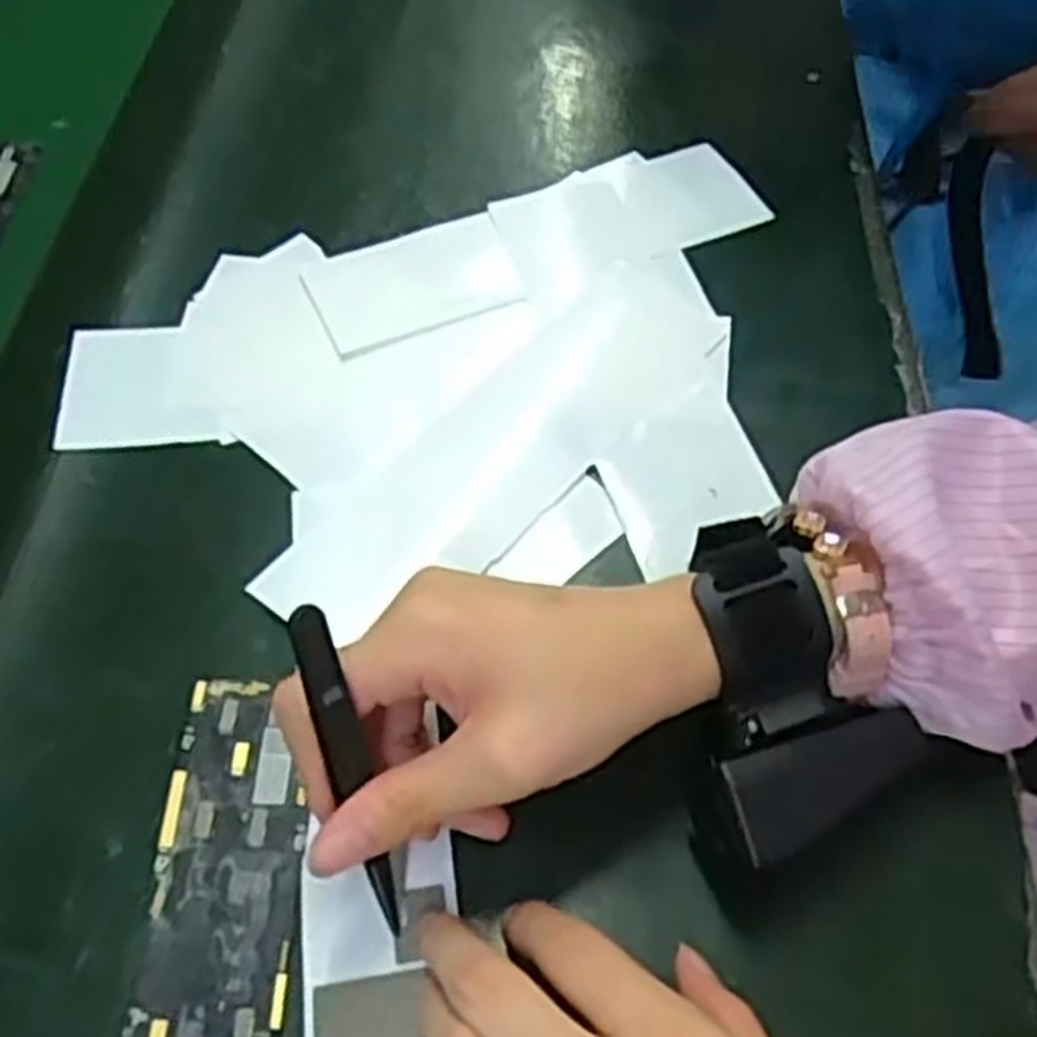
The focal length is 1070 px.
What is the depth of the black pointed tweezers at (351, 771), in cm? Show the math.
Edges: (307, 605), (398, 939)
Real span across the view ~ 9.5 cm
Apparent span = sqrt((398 - 307)**2 + (939 - 605)**2) = 346 px
Distance from the camera = focal length * real span / apparent span = 1070 * 9.5 / 346 = 29.4 cm
